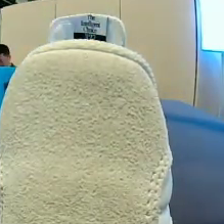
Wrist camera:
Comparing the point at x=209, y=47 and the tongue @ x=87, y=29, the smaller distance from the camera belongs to the tongue @ x=87, y=29.
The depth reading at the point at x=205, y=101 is 2171 millimeters.
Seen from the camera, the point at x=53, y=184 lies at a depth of 67 millimeters.
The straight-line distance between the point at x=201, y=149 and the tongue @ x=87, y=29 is 284 millimeters.
